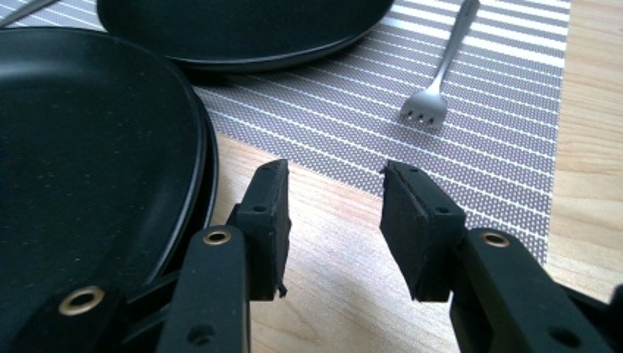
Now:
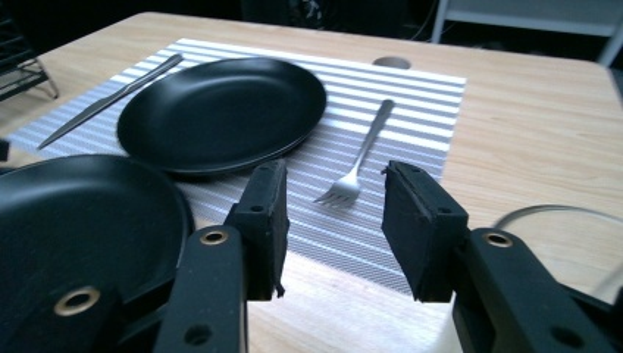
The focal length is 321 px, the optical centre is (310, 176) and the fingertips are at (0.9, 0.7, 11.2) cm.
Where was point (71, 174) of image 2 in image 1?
[24, 54]
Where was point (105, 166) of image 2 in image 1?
[75, 45]
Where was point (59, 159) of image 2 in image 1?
[4, 28]
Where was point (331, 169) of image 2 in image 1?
[402, 81]
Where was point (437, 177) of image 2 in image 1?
[553, 100]
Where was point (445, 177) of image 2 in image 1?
[566, 101]
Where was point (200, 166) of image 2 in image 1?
[216, 58]
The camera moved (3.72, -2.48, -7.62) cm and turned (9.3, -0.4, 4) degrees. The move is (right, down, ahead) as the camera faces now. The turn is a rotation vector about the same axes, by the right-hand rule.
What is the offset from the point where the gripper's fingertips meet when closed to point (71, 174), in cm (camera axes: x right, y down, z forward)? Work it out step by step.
Same point in image 1: (24, 54)
Lens distortion: small
Without the rotation = (24, 54) rotated by (-9.3, 0.4, -4) degrees = (34, 130)
Disparity in y = 130 - 174 = -44 px
Pixels from centre = 130 - 176 = -46 px
Depth = (focal length * move down - pixels from centre * move ahead) / disparity = (321 * (-2.48) - (-46) * (-7.62)) / (-44) = (-796.08 - 350.52) / (-44) = -1146.6 / (-44) = 26.1 cm
Right of the camera: about -19.7 cm
Down from the camera: about -0.2 cm
Offset = (right, down, depth) - fingertips = (-19.7, -0.2, 26.1) - (0.9, 0.7, 11.2) = (-20.6, -0.9, 14.9) cm
Between the fingers? no
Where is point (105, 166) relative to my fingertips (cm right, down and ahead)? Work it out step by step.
Same point in image 1: (75, 45)
Lens distortion: small
Without the rotation = (75, 45) rotated by (-9.3, 0.4, -4) degrees = (83, 118)
Disparity in y = 118 - 166 = -48 px
Pixels from centre = 118 - 176 = -58 px
Depth = (focal length * move down - pixels from centre * move ahead) / disparity = (321 * (-2.48) - (-58) * (-7.62)) / (-48) = (-796.08 - 441.96) / (-48) = -1238.04 / (-48) = 25.8 cm
Right of the camera: about -16.7 cm
Down from the camera: about -0.8 cm
Offset = (right, down, depth) - fingertips = (-16.7, -0.8, 25.8) - (0.9, 0.7, 11.2) = (-17.6, -1.5, 14.6) cm
Between the fingers? no
